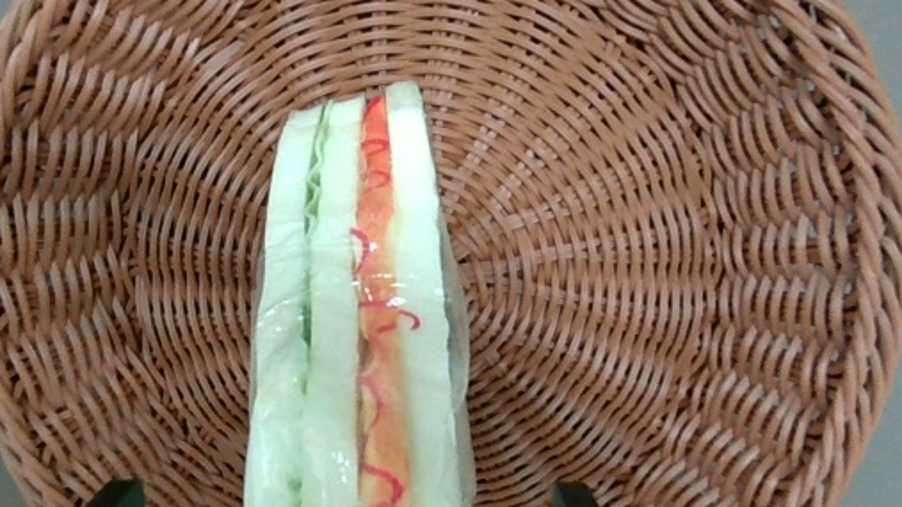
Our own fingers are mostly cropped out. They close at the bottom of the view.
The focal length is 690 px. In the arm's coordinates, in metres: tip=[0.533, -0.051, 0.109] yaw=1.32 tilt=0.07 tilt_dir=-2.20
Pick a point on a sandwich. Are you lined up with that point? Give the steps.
Sandwich: at (356, 372)
Where the gripper would land: (353, 493)
Error right in the image ≈ 0.000 m
Error up in the image ≈ 0.028 m
Image right, in the arm's axes = (cos(yaw), sin(yaw)) = (cos(1.32), sin(1.32)) = (0.248, 0.969)
Image up, in the arm's axes = (-sin(yaw), cos(yaw)) = (-0.969, 0.248)
Move = error right × image right + error up × image up = 0.000 × (0.248, 0.969) + 0.028 × (-0.969, 0.248) = (-0.027, 0.007) m
New position = tip + move = (0.533, -0.051) + (-0.027, 0.007) = (0.506, -0.044) m
Length of the move = √((-0.027)² + 0.007²) = 0.028 m
Lined up (within 0.02 m)? 0.028 ≥ 0.02, so no
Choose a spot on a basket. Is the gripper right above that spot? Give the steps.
Basket: at (685, 123)
Where the gripper would land: (353, 493)
Error right in the image ≈ 0.105 m
Error up in the image ≈ 0.092 m
Image right, in the arm's axes = (cos(yaw), sin(yaw)) = (cos(1.32), sin(1.32)) = (0.248, 0.969)
Image up, in the arm's axes = (-sin(yaw), cos(yaw)) = (-0.969, 0.248)
Move = error right × image right + error up × image up = 0.105 × (0.248, 0.969) + 0.092 × (-0.969, 0.248) = (-0.063, 0.125) m
New position = tip + move = (0.533, -0.051) + (-0.063, 0.125) = (0.470, 0.074) m
Length of the move = √((-0.063)² + 0.125²) = 0.140 m
Lined up (within 0.02 m)? 0.140 ≥ 0.02, so no
